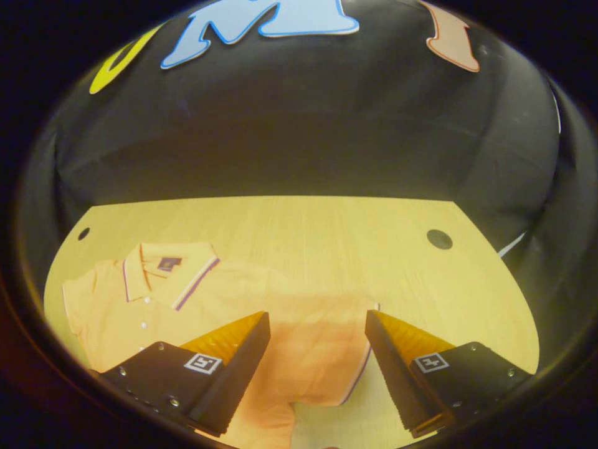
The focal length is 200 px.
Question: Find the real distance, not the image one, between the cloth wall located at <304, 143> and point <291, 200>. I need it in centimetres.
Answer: 13.4

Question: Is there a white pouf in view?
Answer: nope

